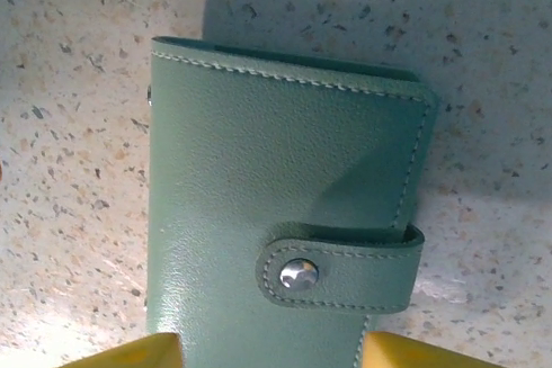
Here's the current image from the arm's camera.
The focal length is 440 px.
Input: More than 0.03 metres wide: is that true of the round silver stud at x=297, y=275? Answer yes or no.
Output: no
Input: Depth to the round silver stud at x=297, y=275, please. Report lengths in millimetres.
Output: 116 millimetres
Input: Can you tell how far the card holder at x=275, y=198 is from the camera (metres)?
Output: 0.116 metres
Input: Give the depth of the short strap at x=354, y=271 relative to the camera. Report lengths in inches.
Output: 4.6 inches
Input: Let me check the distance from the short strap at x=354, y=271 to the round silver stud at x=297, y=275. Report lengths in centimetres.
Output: 1.5 centimetres
